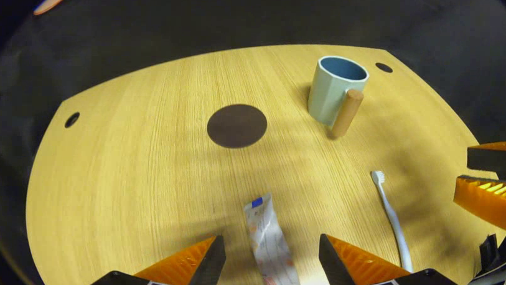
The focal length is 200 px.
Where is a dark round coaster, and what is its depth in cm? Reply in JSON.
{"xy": [238, 125], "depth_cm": 28.2}
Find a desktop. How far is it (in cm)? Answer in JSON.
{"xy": [133, 176], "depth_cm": 22.8}
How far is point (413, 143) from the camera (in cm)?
29.0
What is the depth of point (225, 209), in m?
0.217
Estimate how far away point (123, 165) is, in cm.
23.6
